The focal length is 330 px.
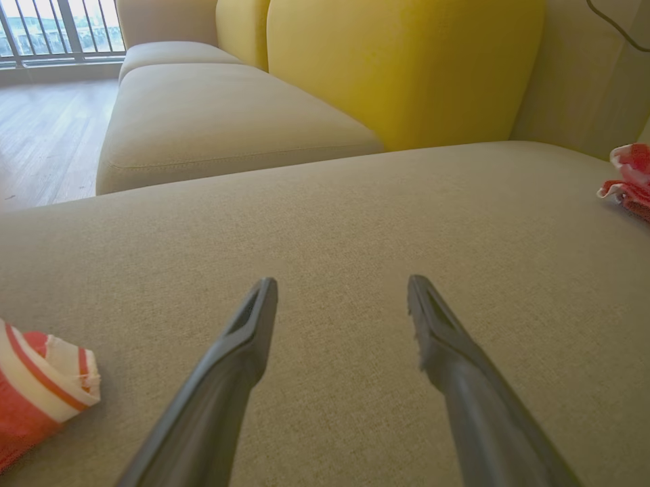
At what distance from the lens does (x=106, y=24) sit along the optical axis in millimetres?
2627

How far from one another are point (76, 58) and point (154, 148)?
301.0 centimetres

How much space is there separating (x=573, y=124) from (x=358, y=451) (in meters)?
0.796

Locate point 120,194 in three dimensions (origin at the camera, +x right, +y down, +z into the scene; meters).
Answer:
(-0.231, -0.056, 0.379)

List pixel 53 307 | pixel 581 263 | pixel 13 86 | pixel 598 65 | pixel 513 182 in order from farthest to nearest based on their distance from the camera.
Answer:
pixel 13 86 → pixel 598 65 → pixel 513 182 → pixel 581 263 → pixel 53 307

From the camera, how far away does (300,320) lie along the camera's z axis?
0.221 m

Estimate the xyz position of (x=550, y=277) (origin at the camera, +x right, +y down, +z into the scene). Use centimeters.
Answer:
(18.9, 2.9, 26.9)

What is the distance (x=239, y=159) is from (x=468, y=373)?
0.618 meters

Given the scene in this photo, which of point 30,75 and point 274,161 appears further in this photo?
point 30,75

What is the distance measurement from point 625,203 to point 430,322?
45.0 centimetres

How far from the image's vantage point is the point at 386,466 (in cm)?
16.0

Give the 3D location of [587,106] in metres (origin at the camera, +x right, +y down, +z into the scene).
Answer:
(0.535, -0.280, 0.632)

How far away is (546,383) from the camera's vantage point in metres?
0.198

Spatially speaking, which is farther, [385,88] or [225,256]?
[385,88]

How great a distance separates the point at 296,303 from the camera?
9.17 inches

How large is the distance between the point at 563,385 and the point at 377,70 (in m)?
0.703

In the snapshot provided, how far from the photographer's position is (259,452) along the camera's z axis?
0.161 meters

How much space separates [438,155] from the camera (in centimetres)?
48.9

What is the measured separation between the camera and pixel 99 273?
255 mm

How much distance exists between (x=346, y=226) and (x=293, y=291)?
3.82 inches

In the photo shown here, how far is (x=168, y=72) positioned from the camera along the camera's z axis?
3.647ft

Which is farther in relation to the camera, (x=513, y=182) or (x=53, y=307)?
(x=513, y=182)

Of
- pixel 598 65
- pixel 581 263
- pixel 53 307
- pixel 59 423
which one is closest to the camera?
pixel 59 423
